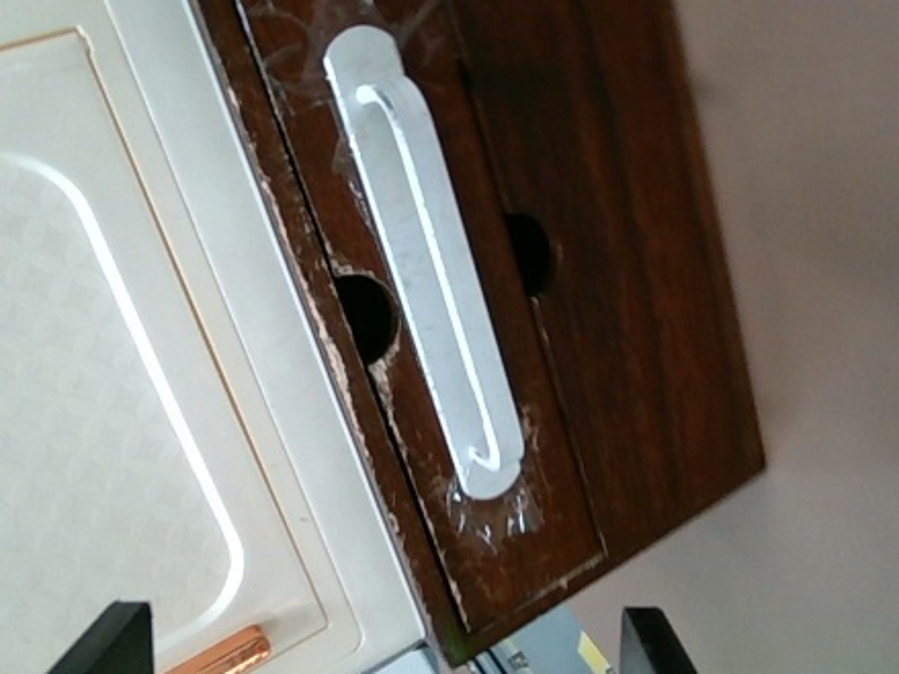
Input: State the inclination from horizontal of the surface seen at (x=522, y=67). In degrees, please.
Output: 89
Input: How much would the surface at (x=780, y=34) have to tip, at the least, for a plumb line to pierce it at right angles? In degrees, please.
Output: 0
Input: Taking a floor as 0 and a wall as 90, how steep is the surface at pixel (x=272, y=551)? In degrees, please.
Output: 89
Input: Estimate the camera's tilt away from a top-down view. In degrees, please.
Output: 72
